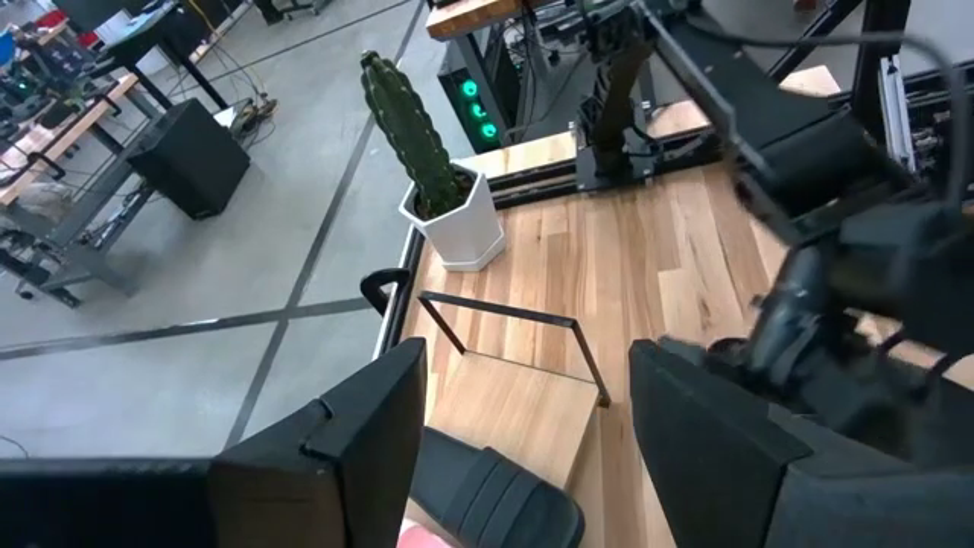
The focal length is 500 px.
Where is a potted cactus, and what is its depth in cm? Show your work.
Pixel: (434, 168)
Endpoints: (365, 97), (492, 256)
Apparent size = sqrt((492 - 365)^2 + (256 - 97)^2) = 203 px
Actual size ≈ 31.9 cm
Distance from the camera = focal length * actual size / apparent size = 500 * 31.9 / 203 = 78.6 cm
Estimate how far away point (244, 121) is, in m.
4.175
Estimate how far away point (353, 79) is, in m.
4.052
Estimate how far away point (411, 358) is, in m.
0.093
